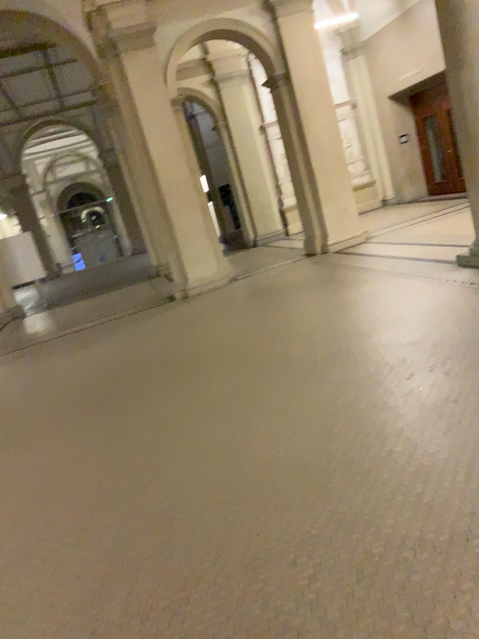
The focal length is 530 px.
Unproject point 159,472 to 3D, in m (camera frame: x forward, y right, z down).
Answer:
(3.14, -0.46, 0.94)

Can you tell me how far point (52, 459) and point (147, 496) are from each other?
48.0 inches

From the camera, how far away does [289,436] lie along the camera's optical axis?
312cm

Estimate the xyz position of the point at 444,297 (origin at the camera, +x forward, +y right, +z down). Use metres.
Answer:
(4.89, 1.89, -0.14)

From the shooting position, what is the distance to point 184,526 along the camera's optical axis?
252cm

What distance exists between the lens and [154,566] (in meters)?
2.30

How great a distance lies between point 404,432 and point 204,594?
53.2 inches

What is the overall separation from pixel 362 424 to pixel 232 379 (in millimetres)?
1526

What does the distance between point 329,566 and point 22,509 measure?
6.62 ft

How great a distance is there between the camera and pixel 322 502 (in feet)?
7.91

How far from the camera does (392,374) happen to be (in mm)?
3605

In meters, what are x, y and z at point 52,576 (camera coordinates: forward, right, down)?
(2.43, -0.85, 1.21)

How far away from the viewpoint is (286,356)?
453 centimetres

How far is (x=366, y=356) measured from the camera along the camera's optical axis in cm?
405

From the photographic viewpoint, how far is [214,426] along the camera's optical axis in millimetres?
3537

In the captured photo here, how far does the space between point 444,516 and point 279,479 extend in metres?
0.85

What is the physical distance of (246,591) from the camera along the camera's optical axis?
1.99 m
